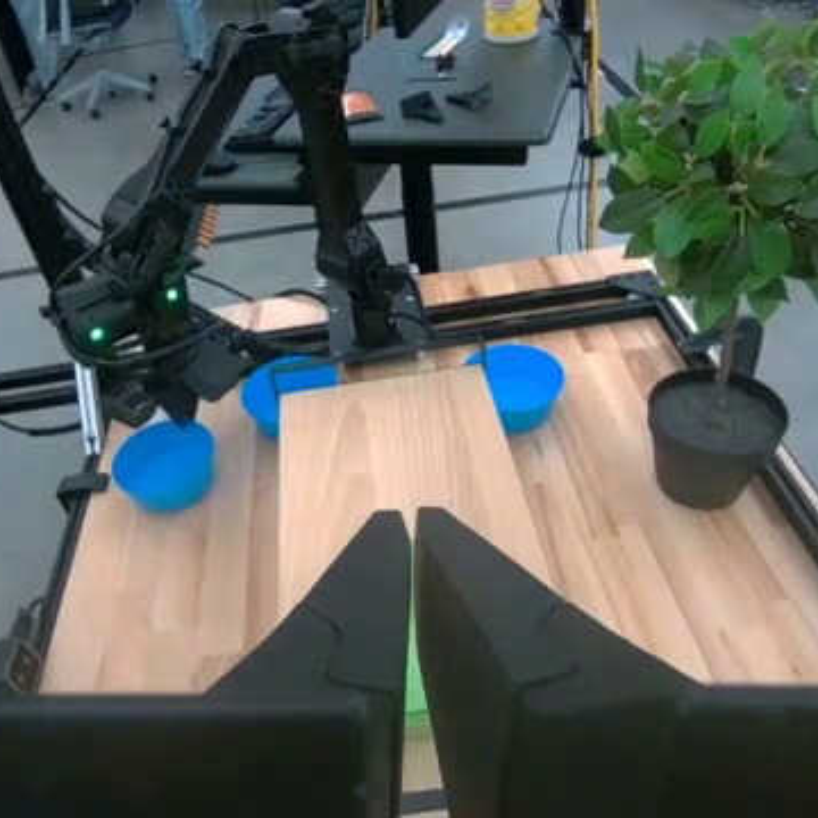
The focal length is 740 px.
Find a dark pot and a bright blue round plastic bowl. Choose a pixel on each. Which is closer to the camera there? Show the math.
Dark pot: pixel (714, 453), depth ≈ 65.0 cm
Bright blue round plastic bowl: pixel (521, 371), depth ≈ 85.5 cm
Comparison: 65.0 < 85.5
Closer to the camera: dark pot
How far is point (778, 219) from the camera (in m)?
0.47
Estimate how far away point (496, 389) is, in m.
0.85
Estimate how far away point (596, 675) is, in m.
0.06
